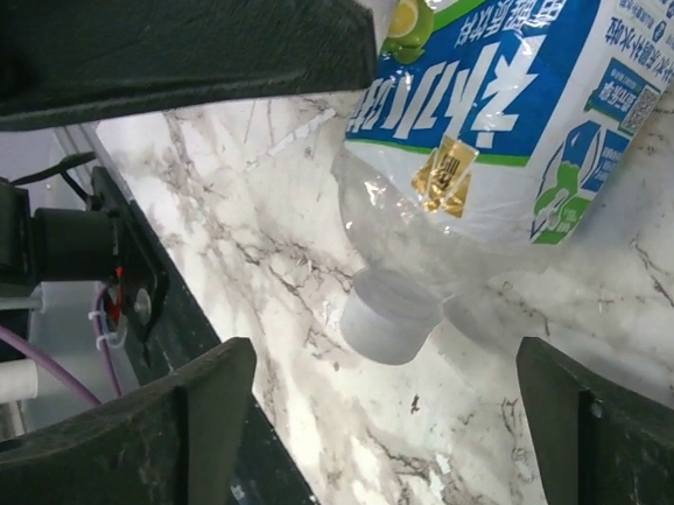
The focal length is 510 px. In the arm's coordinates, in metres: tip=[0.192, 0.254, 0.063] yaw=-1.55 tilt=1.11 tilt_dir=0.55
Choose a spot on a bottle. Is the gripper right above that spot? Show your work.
Bottle: at (506, 105)
Where the gripper would land: (417, 341)
Error right in the picture ≈ 0.050 m
Error up in the picture ≈ 0.056 m
Picture right, in the arm's axes = (cos(yaw), sin(yaw)) = (cos(-1.55), sin(-1.55)) = (0.021, -1.000)
Picture up, in the arm's axes = (-sin(yaw), cos(yaw)) = (1.000, 0.021)
Move = error right * picture right + error up * picture up = 0.050 * (0.021, -1.000) + 0.056 * (1.000, 0.021) = (0.057, -0.049) m
Goal = tip + move = (0.192, 0.254) + (0.057, -0.049) = (0.249, 0.205) m
Distance to move = sqrt(0.057^2 + (-0.049)^2) = 0.075 m
Lined up (within 0.02 m)? 0.075 >= 0.02, so no
